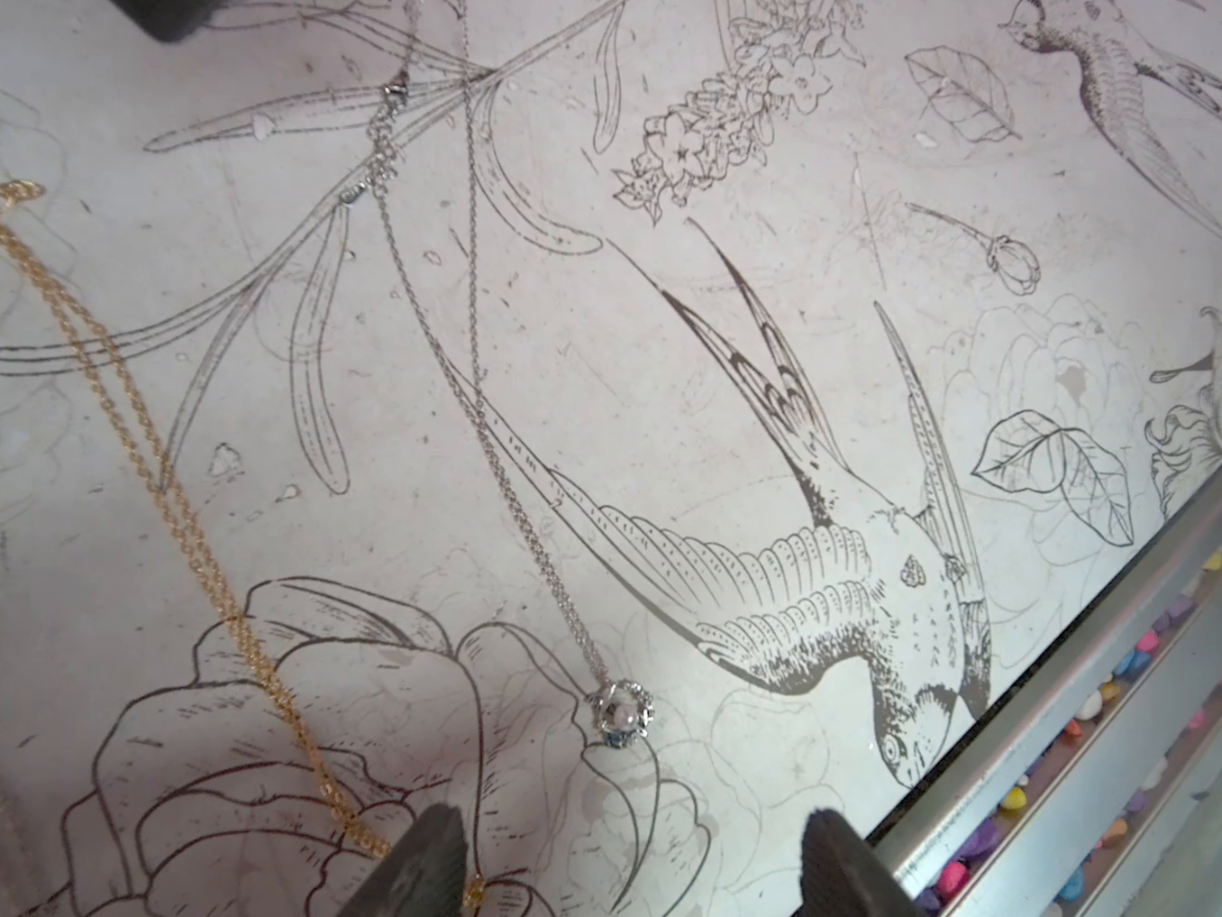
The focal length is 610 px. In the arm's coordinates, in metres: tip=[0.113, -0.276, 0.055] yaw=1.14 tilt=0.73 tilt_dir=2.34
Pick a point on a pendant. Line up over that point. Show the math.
Pendant: at (621, 703)
Spot straight below the gripper: (575, 774)
Offset right in the picture ≈ 0.011 m
Offset up in the picture ≈ 0.015 m
Picture right, in the arm's axes = (cos(yaw), sin(yaw)) = (cos(1.14), sin(1.14)) = (0.418, 0.909)
Picture up, in the arm's axes = (-sin(yaw), cos(yaw)) = (-0.909, 0.418)
Move = offset right × picture right + offset up × picture up = 0.011 × (0.418, 0.909) + 0.015 × (-0.909, 0.418) = (-0.009, 0.016) m
New position = tip + move = (0.113, -0.276) + (-0.009, 0.016) = (0.104, -0.260) m
Distance to move = √((-0.009)² + 0.016²) = 0.018 m
Lined up to begin with (within 0.02 m)? 0.018 < 0.02, so yes
